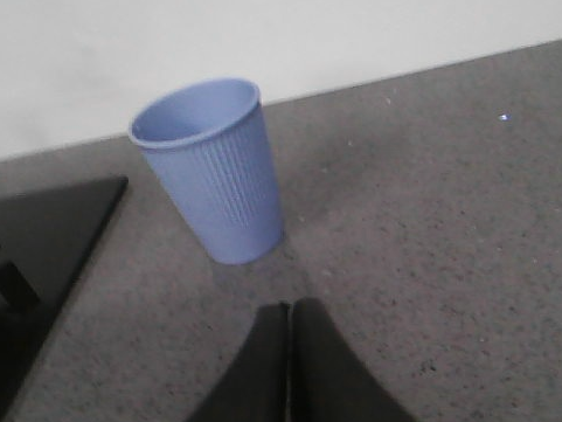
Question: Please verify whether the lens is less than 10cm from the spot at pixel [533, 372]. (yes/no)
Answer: No.

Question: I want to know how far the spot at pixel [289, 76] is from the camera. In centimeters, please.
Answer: 56.4cm.

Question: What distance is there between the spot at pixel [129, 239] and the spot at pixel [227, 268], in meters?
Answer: 0.105m.

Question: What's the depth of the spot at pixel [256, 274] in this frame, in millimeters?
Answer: 373mm.

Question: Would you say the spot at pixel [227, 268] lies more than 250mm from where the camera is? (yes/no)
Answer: Yes.

